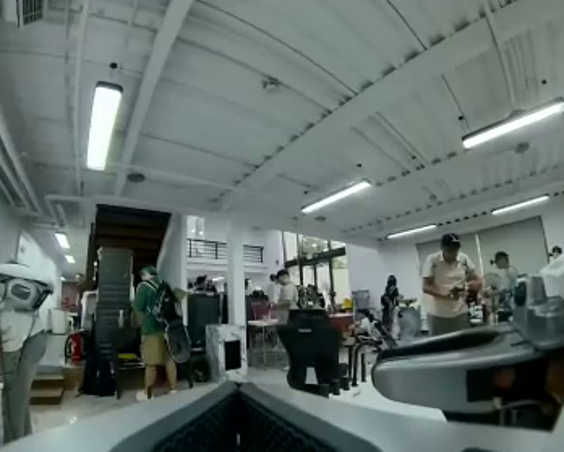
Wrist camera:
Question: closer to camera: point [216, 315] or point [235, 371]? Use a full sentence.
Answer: Of point [216, 315] and point [235, 371], nearest the camera position is point [235, 371].

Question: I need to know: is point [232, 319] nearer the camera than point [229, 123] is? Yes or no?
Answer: no

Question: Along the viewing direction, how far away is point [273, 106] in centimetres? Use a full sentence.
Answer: Point [273, 106] is at a depth of 222 cm.

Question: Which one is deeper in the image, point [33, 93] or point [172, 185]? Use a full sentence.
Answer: Between point [172, 185] and point [33, 93], the more distant from the lens is point [172, 185].

